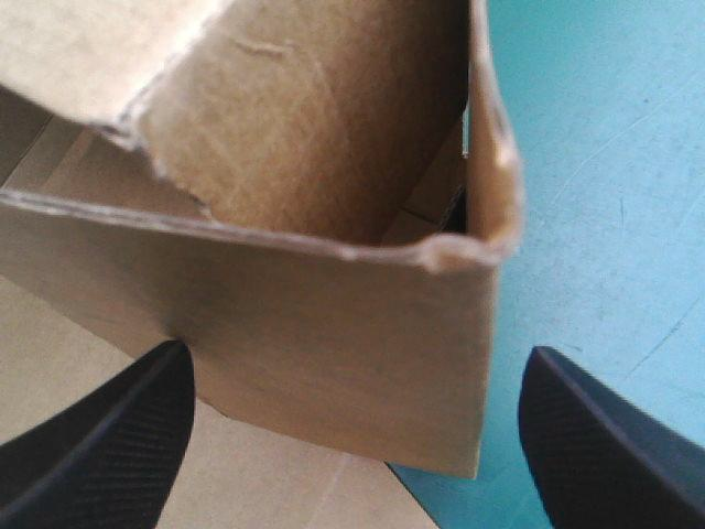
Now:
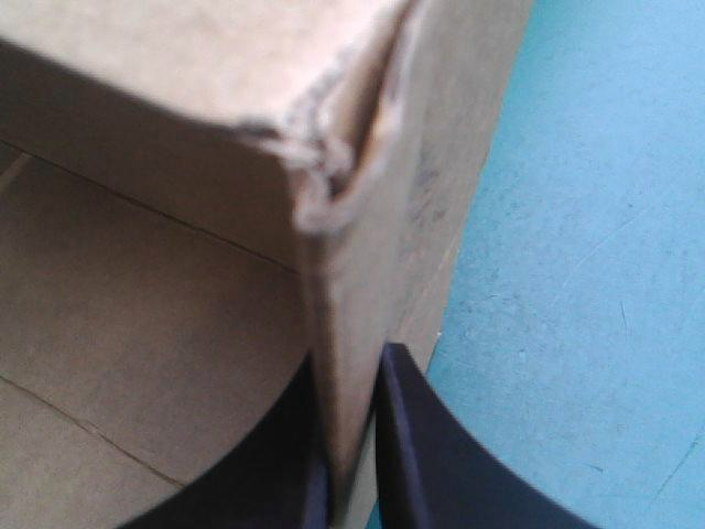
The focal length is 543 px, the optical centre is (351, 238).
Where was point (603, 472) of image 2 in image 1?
[581, 351]
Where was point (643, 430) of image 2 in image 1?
[626, 316]
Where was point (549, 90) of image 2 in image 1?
out of view
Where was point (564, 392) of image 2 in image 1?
[553, 282]
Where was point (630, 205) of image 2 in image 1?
[646, 100]
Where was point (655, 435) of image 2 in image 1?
[637, 321]
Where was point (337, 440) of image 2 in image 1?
on the gripper
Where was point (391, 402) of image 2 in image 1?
on the gripper
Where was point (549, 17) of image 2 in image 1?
out of view
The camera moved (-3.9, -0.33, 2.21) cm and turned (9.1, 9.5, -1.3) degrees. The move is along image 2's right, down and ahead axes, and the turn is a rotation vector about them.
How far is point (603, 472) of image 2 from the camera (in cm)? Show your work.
Match in image 1: (581, 351)
Lens distortion: small
Without the rotation = (581, 351) rotated by (-9.1, -9.5, 1.3) degrees = (485, 440)
Parallax in x = 485 − 603 = -118 px
Pixels from centre = 485 − 351 = 134 px
Depth = (focal length × move right − pixels from centre × move ahead) ÷ parallax = (543 × (-3.9) − 134 × 2.21) ÷ (-118) = (-2117.7 − 296.14) ÷ (-118) = -2413.84 ÷ (-118) = 20.5 cm
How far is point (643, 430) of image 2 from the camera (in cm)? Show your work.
Match in image 1: (626, 316)
Lens distortion: small
Without the rotation = (626, 316) rotated by (-9.1, -9.5, 1.3) degrees = (525, 404)
Parallax in x = 525 − 643 = -118 px
Pixels from centre = 525 − 351 = 174 px
Depth = (focal length × move right − pixels from centre × move ahead) ÷ parallax = (543 × (-3.9) − 174 × 2.21) ÷ (-118) = (-2117.7 − 384.54) ÷ (-118) = -2502.24 ÷ (-118) = 21.2 cm
